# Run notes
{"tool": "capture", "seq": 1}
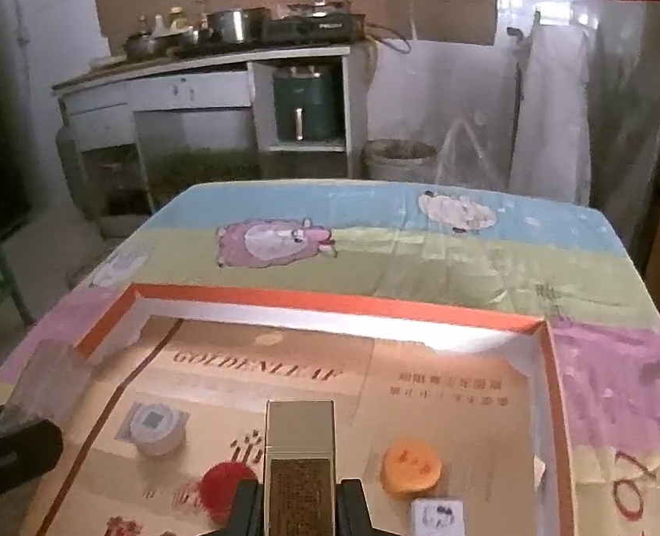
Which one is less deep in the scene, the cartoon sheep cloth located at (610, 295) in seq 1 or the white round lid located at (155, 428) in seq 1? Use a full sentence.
Of the two, the cartoon sheep cloth located at (610, 295) in seq 1 and the white round lid located at (155, 428) in seq 1, the one nearest the camera is the white round lid.
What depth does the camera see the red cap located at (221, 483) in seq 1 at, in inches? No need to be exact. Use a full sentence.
The distance between the camera and the red cap located at (221, 483) in seq 1 comes out to 8 inches.
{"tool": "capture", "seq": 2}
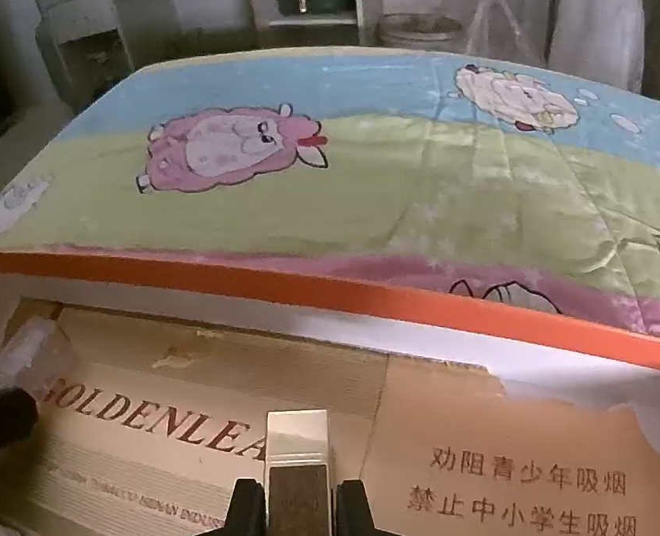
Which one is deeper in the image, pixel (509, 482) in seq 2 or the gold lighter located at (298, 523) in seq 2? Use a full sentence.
Of the pair the gold lighter located at (298, 523) in seq 2 and pixel (509, 482) in seq 2, the one farther out is pixel (509, 482) in seq 2.
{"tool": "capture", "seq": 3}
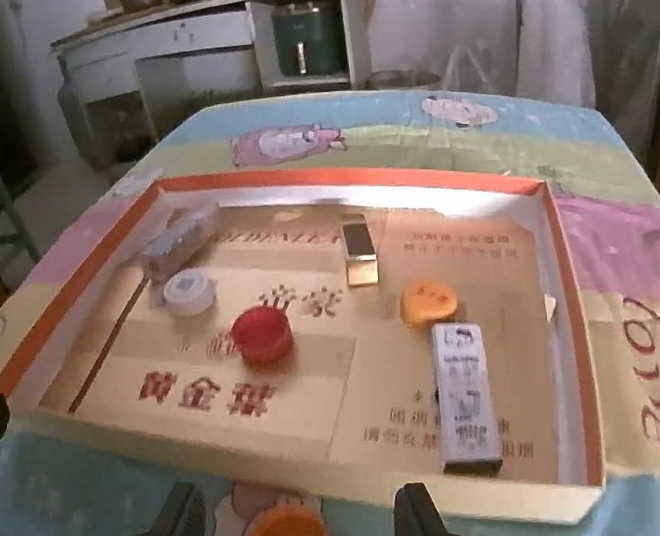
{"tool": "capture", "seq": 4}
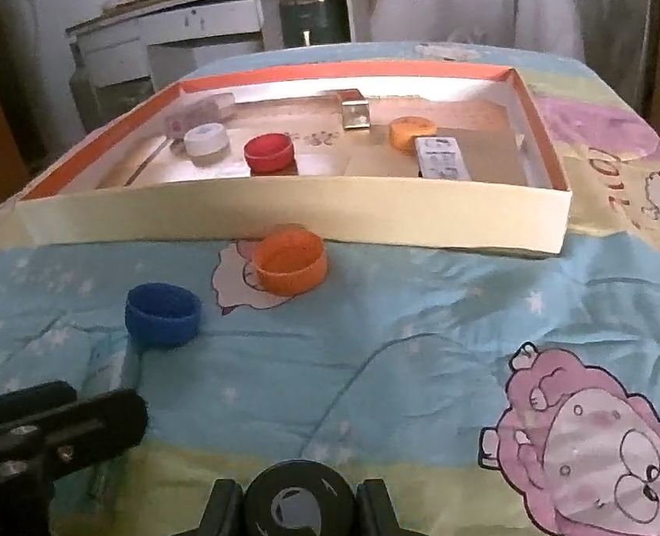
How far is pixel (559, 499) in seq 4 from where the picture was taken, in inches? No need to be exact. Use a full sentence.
The camera sees pixel (559, 499) in seq 4 at a depth of 4 inches.
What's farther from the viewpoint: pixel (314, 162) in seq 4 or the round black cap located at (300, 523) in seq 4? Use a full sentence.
For pixel (314, 162) in seq 4 versus the round black cap located at (300, 523) in seq 4, the deeper object is pixel (314, 162) in seq 4.
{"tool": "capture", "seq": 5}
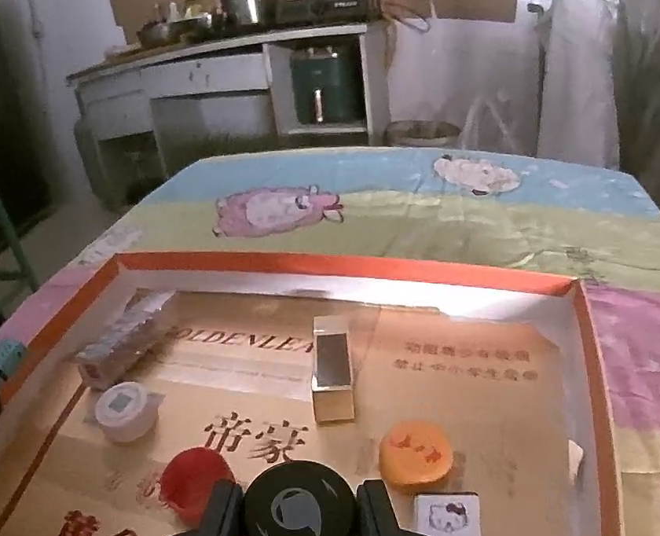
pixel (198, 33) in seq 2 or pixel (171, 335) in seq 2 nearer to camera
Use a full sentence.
The nearer to the camera, of pixel (198, 33) in seq 2 and pixel (171, 335) in seq 2, is pixel (171, 335) in seq 2.
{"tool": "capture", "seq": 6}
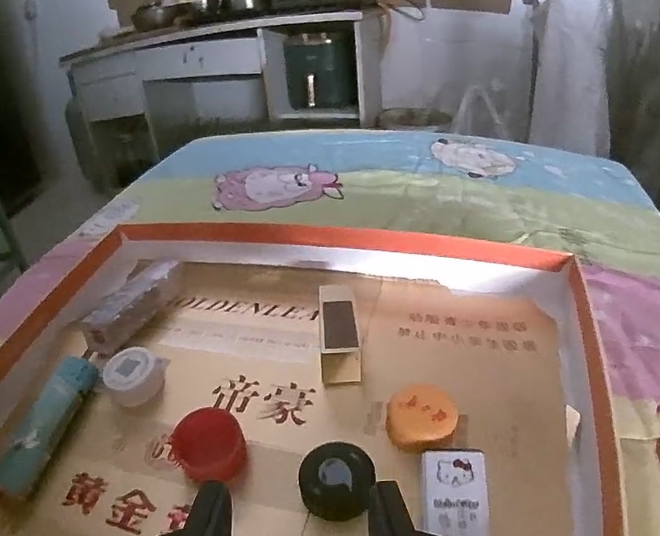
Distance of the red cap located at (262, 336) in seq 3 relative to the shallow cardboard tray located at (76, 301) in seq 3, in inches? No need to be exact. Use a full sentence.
The shallow cardboard tray located at (76, 301) in seq 3 and the red cap located at (262, 336) in seq 3 sit about 5 inches from each other.
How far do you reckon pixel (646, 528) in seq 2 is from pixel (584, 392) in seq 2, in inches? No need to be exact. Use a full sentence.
The direct distance between pixel (646, 528) in seq 2 and pixel (584, 392) in seq 2 works out to 2 inches.
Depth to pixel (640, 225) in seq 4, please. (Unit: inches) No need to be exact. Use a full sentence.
The range from the camera to pixel (640, 225) in seq 4 is 9 inches.
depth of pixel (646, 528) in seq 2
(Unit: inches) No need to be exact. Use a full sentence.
From the lens, pixel (646, 528) in seq 2 is about 4 inches away.
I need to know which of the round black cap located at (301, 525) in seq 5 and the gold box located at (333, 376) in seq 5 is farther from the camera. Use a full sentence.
Of the round black cap located at (301, 525) in seq 5 and the gold box located at (333, 376) in seq 5, the one sitting further away is the gold box.
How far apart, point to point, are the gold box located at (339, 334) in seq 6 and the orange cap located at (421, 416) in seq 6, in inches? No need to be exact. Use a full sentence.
The actual distance between the gold box located at (339, 334) in seq 6 and the orange cap located at (421, 416) in seq 6 is close to 2 inches.
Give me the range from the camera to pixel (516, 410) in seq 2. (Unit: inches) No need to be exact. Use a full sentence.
Along the camera's viewing axis, pixel (516, 410) in seq 2 is 6 inches out.
